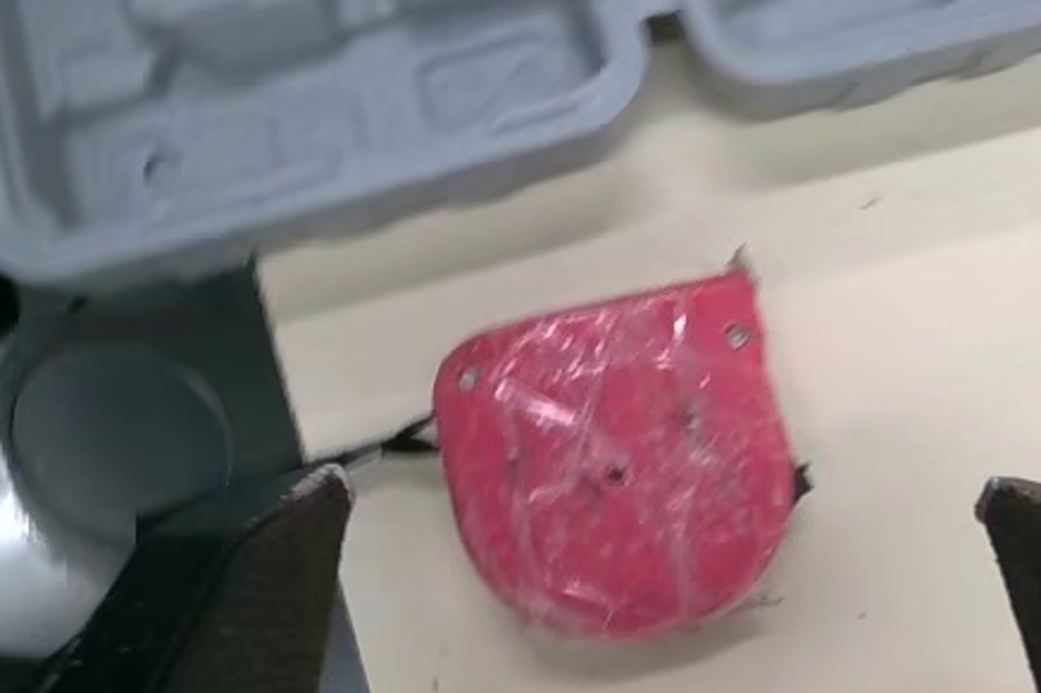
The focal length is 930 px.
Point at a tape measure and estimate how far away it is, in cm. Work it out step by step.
Position in the image: (613, 453)
Edges: (453, 512), (784, 424)
Size in the image = sqrt((784 - 453)**2 + (512 - 424)**2) = 342 px
Actual size ~ 5.5 cm
Distance from the camera = focal length * actual size / size in the image = 930 * 5.5 / 342 = 15.0 cm
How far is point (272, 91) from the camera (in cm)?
16.6
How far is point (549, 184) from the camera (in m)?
0.171
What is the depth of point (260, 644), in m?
0.075
